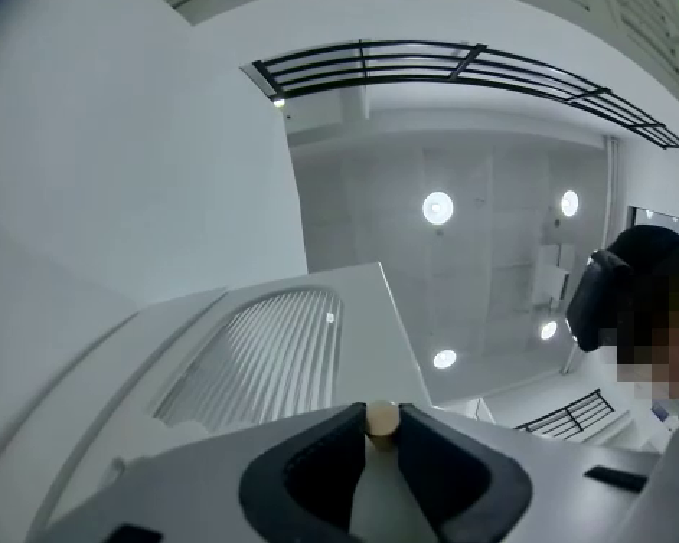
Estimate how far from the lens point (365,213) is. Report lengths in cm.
I'd estimate 449.5 cm.
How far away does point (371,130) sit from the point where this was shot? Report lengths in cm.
Looks like 289.8 cm.
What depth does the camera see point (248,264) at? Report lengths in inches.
Somewhere near 40.1 in.
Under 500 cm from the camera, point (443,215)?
Yes
